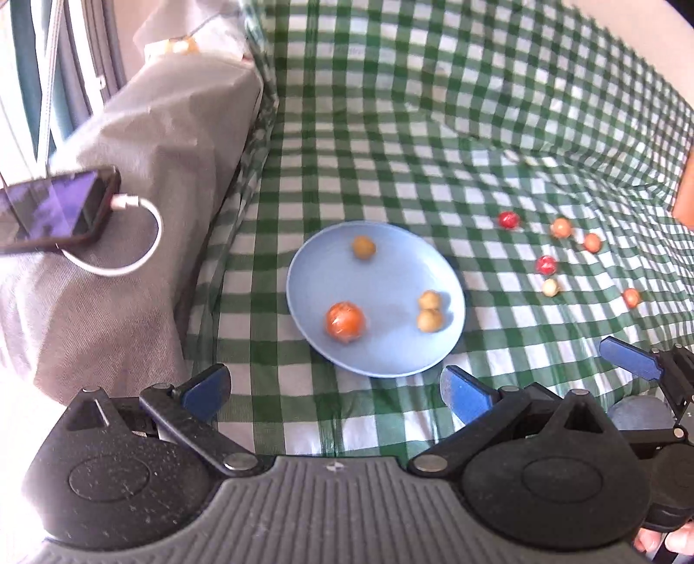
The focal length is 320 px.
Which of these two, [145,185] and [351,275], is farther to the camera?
[351,275]

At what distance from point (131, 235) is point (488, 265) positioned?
423mm

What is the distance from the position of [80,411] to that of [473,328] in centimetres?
36.9

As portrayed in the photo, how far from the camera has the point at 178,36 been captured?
0.422 m

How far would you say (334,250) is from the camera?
0.376 m

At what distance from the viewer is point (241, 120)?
1.282 feet

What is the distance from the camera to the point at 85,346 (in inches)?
6.09

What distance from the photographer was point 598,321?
1.261 feet

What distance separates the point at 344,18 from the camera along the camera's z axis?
446 mm

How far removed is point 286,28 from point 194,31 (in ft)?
0.604

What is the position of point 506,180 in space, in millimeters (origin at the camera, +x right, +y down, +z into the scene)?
(324, -210, 540)

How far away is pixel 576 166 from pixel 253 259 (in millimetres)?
797

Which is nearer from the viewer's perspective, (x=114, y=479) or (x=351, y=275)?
(x=114, y=479)

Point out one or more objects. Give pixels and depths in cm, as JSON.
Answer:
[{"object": "orange fruit", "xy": [344, 322], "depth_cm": 30.0}, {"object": "blue plate", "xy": [390, 364], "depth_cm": 30.8}]

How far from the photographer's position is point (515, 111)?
1.831ft

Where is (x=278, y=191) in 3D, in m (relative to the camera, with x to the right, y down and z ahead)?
(-0.085, -0.140, 0.440)

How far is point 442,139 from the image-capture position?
0.554 metres

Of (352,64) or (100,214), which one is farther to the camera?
(352,64)
